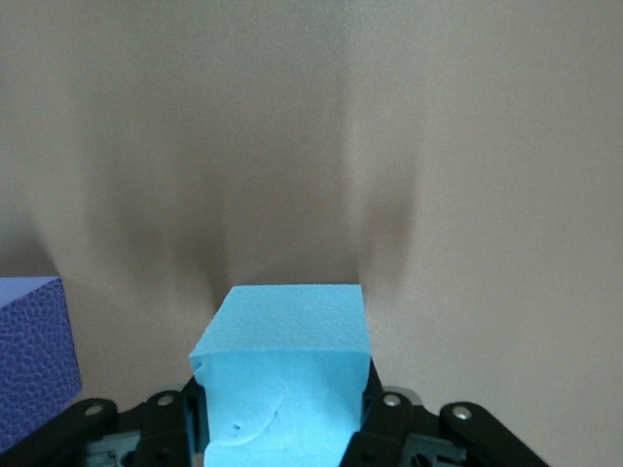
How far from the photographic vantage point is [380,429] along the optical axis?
9.5 cm

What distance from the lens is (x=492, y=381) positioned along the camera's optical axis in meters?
0.186

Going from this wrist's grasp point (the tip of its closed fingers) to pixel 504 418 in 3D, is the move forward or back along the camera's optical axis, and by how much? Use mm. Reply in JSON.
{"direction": "forward", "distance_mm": 27}

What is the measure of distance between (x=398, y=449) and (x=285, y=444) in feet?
0.161

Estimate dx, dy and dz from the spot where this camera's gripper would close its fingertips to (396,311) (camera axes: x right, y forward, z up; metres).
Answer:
(0.049, 0.013, 0.027)

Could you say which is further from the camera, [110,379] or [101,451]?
[110,379]

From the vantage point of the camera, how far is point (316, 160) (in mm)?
161

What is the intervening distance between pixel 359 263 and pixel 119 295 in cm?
11.3

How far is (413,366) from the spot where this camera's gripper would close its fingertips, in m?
0.062

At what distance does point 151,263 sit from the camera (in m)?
0.171

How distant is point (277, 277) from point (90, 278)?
87 millimetres

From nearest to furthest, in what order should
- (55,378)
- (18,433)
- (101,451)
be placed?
(101,451) → (18,433) → (55,378)

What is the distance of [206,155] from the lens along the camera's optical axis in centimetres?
16.0

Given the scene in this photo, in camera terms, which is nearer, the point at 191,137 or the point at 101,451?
the point at 101,451

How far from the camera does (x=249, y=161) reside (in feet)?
0.529

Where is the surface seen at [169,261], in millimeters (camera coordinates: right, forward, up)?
(-66, 171, -11)

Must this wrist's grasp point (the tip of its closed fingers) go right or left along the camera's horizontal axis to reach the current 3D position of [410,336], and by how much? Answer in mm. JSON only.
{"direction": "right", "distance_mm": 56}

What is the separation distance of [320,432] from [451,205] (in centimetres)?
10.6

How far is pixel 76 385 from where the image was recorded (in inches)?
7.14

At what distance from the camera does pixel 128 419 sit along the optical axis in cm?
11.2

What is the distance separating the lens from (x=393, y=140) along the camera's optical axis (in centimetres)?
16.0

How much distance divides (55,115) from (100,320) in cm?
9.3

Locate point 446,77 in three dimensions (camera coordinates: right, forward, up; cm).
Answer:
(5.4, 15.4, 6.6)

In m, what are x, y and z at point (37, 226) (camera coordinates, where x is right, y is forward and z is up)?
(-0.124, 0.167, 0.005)

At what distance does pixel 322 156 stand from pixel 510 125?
0.081 meters

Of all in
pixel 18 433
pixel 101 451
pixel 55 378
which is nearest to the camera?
pixel 101 451

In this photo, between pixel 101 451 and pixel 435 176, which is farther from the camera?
pixel 435 176
